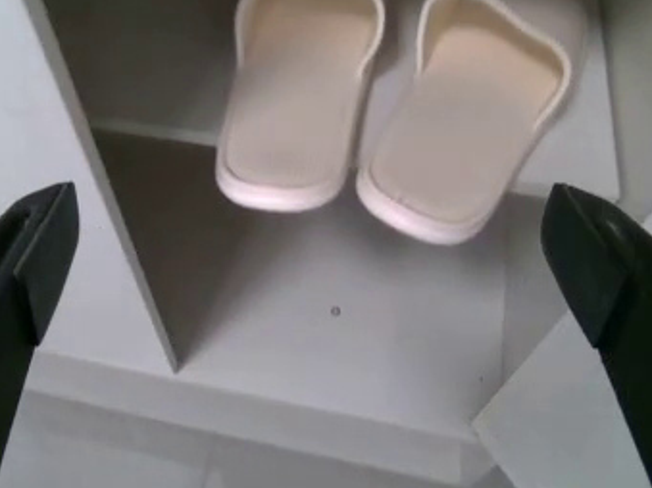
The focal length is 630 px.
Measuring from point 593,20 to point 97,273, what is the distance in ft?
1.189

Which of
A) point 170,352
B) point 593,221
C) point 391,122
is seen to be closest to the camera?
point 593,221

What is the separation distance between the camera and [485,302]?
56.4 cm

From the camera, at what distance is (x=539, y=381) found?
1.313 feet

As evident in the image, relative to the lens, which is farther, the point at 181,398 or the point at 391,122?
the point at 181,398

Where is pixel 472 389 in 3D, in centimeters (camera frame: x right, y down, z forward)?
(11.9, 12.0, 53.1)

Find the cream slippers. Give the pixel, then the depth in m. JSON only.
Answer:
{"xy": [458, 122], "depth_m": 0.356}

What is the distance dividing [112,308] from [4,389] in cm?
35.6

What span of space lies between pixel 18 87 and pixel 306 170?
0.477 feet

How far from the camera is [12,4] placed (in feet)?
0.737

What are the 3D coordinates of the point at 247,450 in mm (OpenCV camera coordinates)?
(-84, 215, 652)

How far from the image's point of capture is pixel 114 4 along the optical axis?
43.4cm

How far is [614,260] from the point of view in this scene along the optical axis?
0.109 meters

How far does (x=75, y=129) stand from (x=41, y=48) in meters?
0.047

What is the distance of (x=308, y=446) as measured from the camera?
643mm

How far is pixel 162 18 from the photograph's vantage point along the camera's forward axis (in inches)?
16.92

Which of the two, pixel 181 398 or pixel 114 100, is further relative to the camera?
pixel 181 398

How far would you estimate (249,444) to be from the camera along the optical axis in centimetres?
65.5
